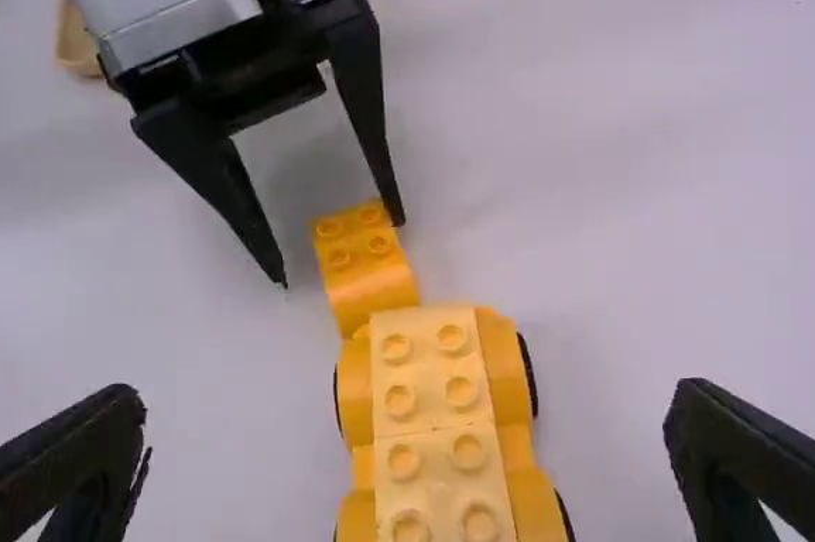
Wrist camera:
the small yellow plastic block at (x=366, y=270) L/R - left
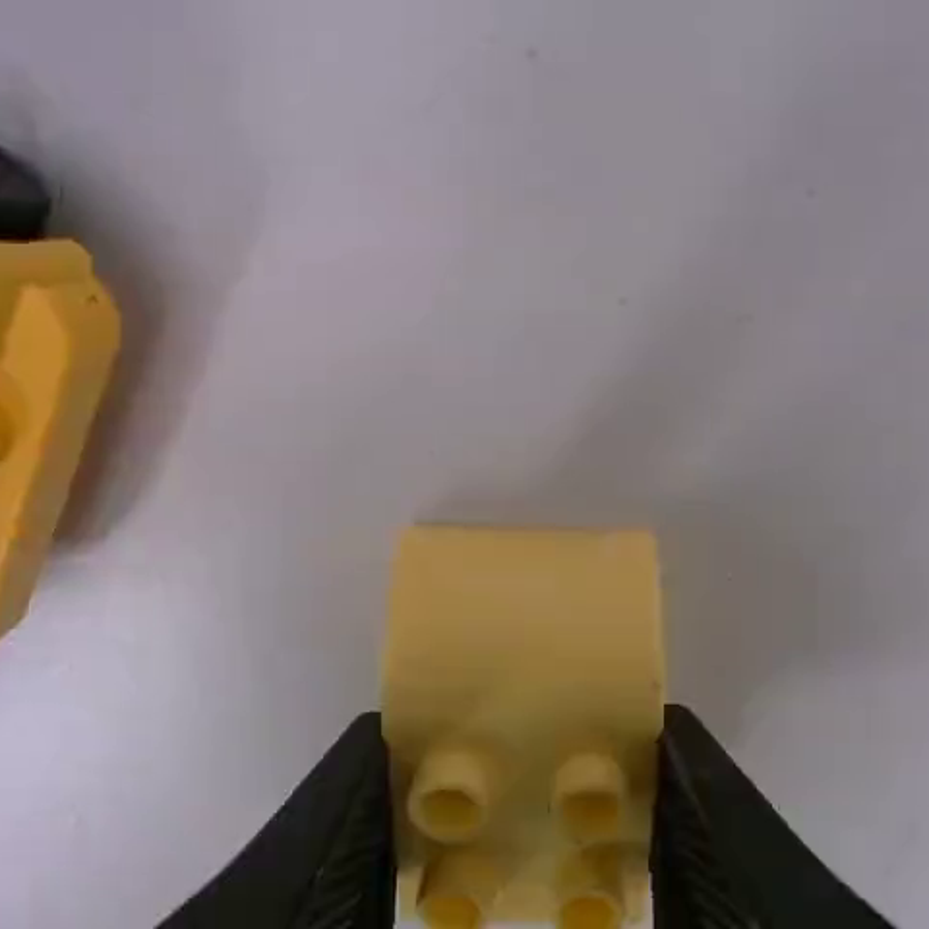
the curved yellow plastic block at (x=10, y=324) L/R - left
